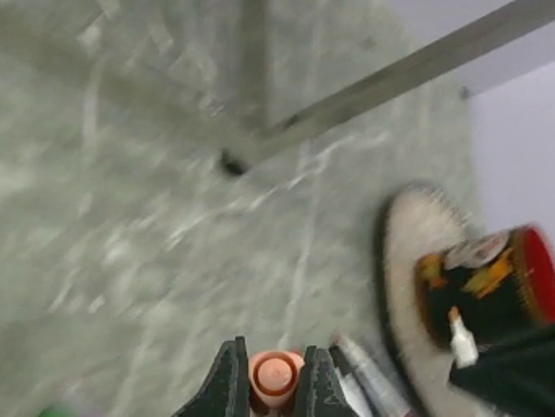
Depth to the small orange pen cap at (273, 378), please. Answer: Approximately 0.118 metres.
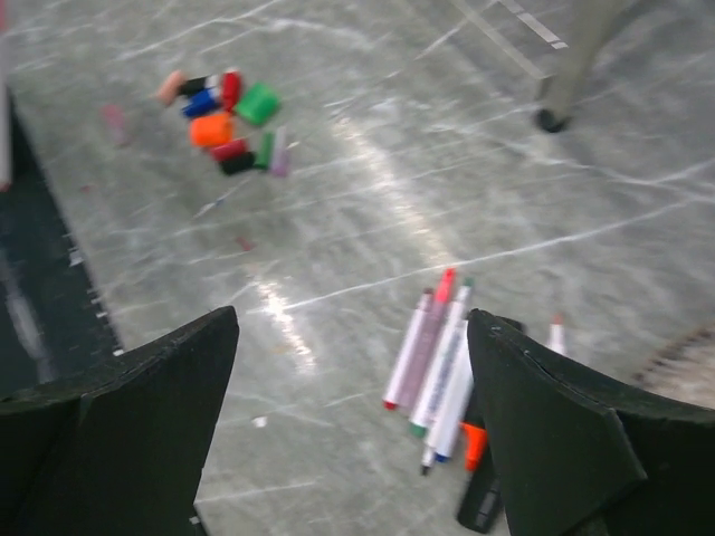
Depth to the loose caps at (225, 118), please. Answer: Approximately 0.371 metres.
